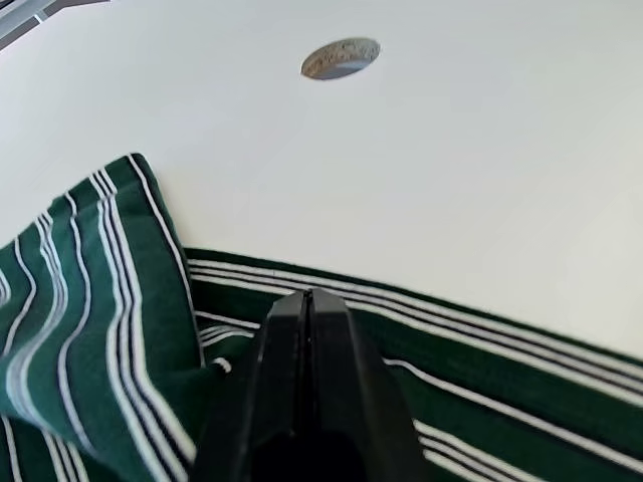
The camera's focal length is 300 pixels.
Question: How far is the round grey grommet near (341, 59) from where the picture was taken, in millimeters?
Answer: 212mm

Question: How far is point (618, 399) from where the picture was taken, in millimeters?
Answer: 88mm

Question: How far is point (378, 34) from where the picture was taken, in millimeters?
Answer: 216mm

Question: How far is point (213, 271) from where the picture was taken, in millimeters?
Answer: 130mm

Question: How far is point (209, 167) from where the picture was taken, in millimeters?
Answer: 181mm

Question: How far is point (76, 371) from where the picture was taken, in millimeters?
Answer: 88mm

